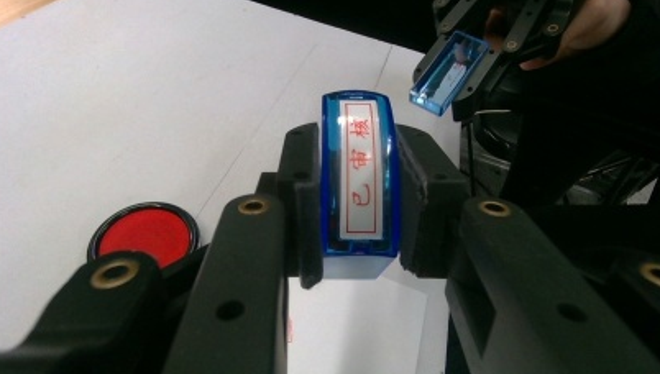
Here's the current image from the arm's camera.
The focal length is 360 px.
what is the distance from camera to the blue stamp at <360, 181> minus the distance to point <476, 232>
1) 3 centimetres
2) 4 centimetres
1
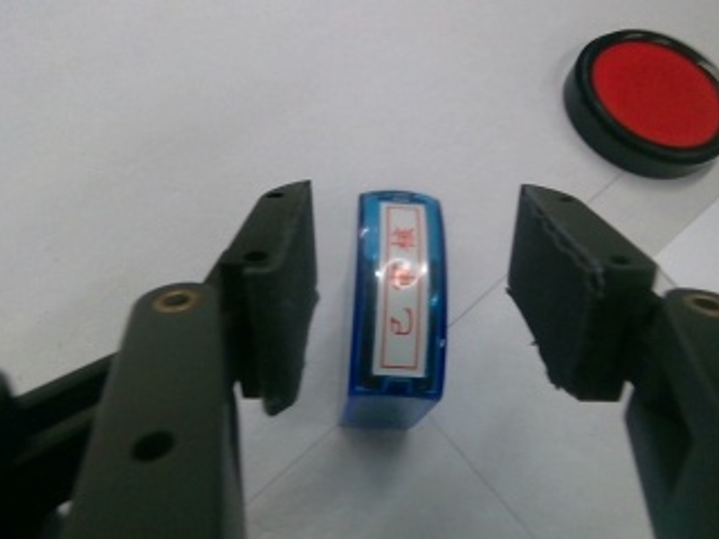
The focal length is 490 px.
what is the distance from camera to point <39, 25> minus the distance to the blue stamp at <398, 308>
1) 9 centimetres
2) 19 centimetres
1
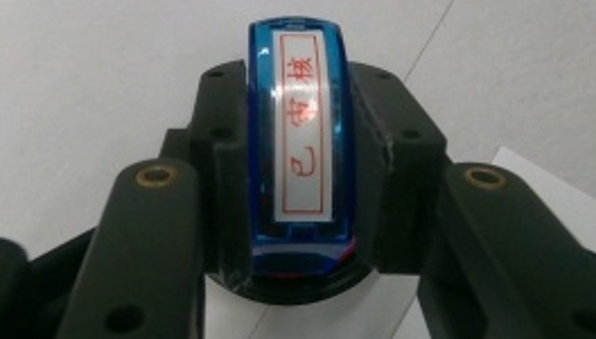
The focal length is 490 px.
what is the distance from camera to point <588, 10> minus the distance to the stamp at <299, 145>
1) 2 centimetres
2) 4 centimetres
3) 8 centimetres
4) 14 centimetres
3
